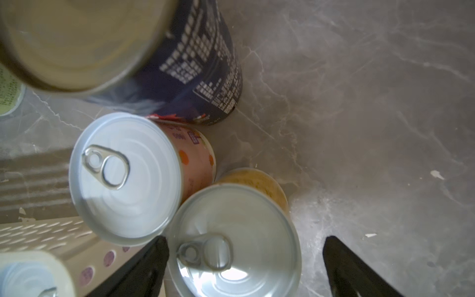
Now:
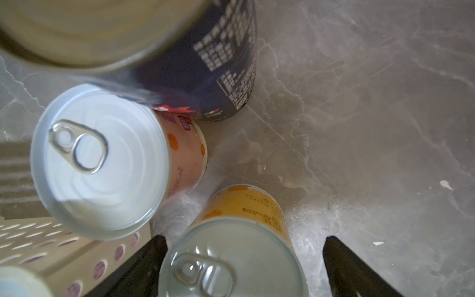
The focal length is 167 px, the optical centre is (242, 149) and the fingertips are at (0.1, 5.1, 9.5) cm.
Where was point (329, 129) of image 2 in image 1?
[315, 126]
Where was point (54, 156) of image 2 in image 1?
[87, 176]
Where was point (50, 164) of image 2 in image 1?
[84, 183]
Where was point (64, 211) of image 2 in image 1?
[96, 222]
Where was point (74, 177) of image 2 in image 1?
[103, 193]
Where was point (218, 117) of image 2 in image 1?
[209, 121]
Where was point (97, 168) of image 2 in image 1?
[122, 184]
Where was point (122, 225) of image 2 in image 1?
[142, 233]
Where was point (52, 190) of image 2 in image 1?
[86, 204]
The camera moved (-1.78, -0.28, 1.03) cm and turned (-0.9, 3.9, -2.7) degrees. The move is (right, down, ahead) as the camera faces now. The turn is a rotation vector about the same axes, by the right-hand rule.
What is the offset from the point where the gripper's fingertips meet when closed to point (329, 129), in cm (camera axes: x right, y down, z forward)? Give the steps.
In image 1: (315, 126)
Lens distortion: small
Corrected for the turn = (315, 126) rotated by (0.9, -3.9, 2.7) degrees = (303, 127)
Disparity in x = 303 − 329 = -26 px
Pixels from centre = 303 − 242 = 61 px
Depth = (focal length × move right − pixels from centre × move ahead) / disparity = (167 × (-1.78) − 61 × 1.03) / (-26) = (-297.26 − 62.83) / (-26) = -360.09 / (-26) = 13.8 cm
Right of the camera = (x − centre x) × depth / focal length = (329 − 242) × 13.8 / 167 = 7.2 cm
Down from the camera = (y − centre y) × depth / focal length = (129 − 149) × 13.8 / 167 = -1.7 cm
Offset = (right, down, depth) − fingertips = (7.2, -1.7, 13.8) − (0.1, 5.1, 9.5) = (7.1, -6.8, 4.3) cm
Would the fingertips close on that exact spot? no
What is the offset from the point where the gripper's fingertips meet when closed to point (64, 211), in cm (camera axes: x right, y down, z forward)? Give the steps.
In image 1: (96, 222)
Lens distortion: small
Corrected for the turn = (96, 222) rotated by (0.9, -3.9, 2.7) degrees = (72, 216)
Disparity in x = 72 − 64 = 8 px, too small to triangulate
Depth ≈ 9.1 cm
Right of the camera ≈ -9.7 cm
Down from the camera ≈ 3.2 cm
Offset = (right, down, depth) − fingertips = (-9.7, 3.2, 9.1) − (0.1, 5.1, 9.5) = (-9.8, -1.9, -0.4) cm
Would the fingertips close on that exact spot? no
